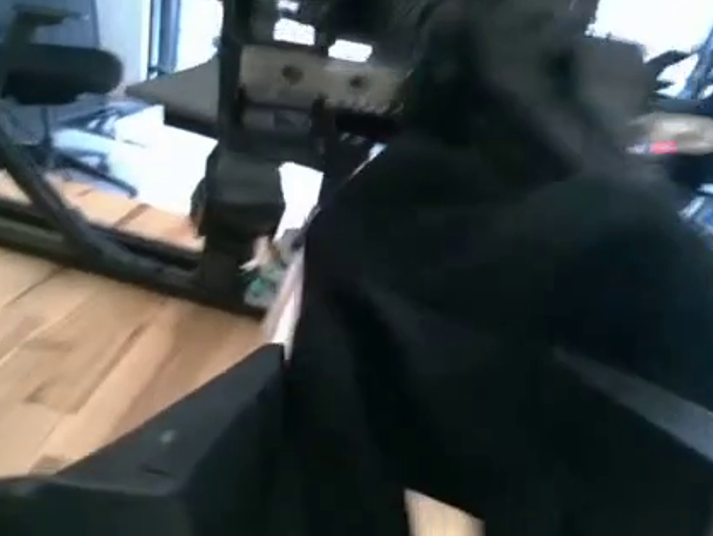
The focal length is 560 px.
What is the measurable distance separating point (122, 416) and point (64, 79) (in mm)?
2119

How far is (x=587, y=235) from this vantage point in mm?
104

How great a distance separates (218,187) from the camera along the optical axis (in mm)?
536

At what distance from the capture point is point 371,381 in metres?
0.105

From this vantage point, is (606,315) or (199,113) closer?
(606,315)

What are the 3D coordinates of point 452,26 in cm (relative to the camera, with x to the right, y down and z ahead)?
(2.7, -6.7, 15.2)

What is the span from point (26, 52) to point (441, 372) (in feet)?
8.472

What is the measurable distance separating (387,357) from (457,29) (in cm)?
9.7

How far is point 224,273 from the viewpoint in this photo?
1.942 feet

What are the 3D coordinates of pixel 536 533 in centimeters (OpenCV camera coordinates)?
(3.1, 4.6, 9.3)

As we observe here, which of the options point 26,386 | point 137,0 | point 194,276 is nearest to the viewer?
point 26,386

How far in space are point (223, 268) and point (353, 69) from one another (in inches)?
17.52

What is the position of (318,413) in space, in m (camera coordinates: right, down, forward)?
(-0.007, 0.026, 0.100)

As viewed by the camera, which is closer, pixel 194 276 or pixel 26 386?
pixel 26 386

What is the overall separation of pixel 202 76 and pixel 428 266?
1167 mm

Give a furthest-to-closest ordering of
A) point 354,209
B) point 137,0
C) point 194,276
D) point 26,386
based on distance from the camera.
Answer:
point 137,0
point 194,276
point 26,386
point 354,209

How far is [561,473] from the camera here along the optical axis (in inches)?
3.67

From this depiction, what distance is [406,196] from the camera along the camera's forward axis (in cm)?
12.3

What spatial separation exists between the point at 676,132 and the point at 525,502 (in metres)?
0.158

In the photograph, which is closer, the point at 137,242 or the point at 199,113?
the point at 137,242

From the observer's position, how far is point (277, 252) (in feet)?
1.997

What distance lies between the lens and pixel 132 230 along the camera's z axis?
2.317 ft

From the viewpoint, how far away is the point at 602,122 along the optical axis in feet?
0.492
